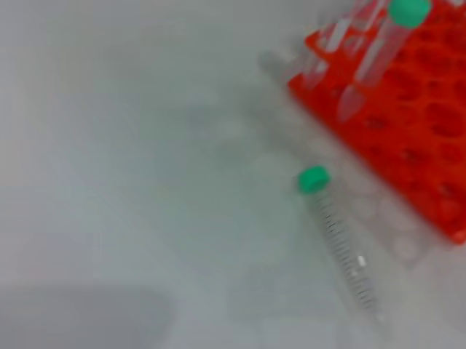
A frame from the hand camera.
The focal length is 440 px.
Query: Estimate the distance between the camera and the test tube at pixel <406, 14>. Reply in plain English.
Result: The camera is 234 millimetres from the test tube at pixel <406, 14>.
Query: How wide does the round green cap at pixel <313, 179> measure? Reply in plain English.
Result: roughly 21 millimetres
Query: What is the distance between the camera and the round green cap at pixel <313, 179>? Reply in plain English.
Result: That's 292 millimetres.
